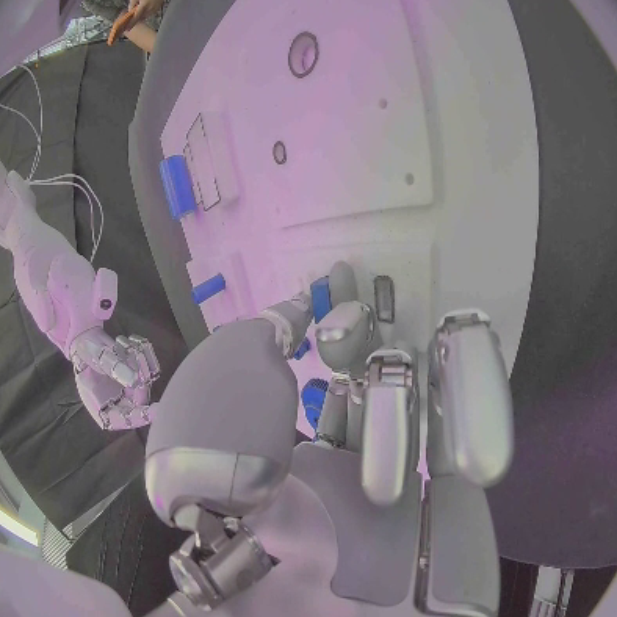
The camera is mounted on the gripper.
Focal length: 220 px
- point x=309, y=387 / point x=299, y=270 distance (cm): 9.8
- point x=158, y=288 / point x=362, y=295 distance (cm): 123.6
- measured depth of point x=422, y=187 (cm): 8.2
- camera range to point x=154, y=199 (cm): 36.8
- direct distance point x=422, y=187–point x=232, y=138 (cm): 15.1
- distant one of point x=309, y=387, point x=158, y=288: point x=158, y=288
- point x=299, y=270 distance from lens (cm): 15.2
